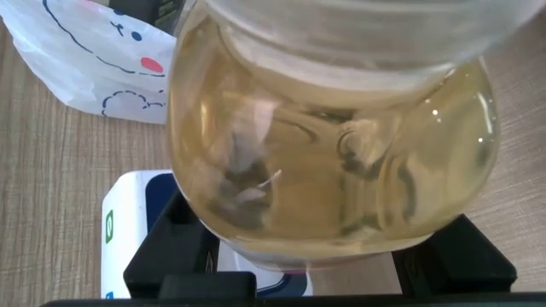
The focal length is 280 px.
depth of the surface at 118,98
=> 210 millimetres.
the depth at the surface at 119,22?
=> 171 millimetres.
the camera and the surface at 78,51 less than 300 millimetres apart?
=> Yes.
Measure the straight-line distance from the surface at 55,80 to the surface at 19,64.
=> 20 millimetres.
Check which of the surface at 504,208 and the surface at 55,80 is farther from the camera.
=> The surface at 504,208.
